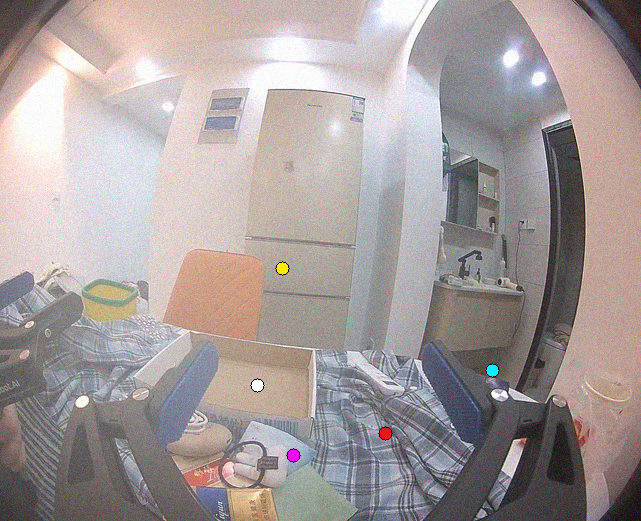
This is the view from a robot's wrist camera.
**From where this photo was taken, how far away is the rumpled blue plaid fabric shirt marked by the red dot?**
0.253 m

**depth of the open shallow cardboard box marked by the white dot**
0.350 m

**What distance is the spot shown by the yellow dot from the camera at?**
1.143 m

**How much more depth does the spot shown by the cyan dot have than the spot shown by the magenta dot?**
1.437 m

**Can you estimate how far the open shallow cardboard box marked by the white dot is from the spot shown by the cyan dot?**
2.155 m

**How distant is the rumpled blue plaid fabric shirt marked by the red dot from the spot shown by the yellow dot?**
0.951 m

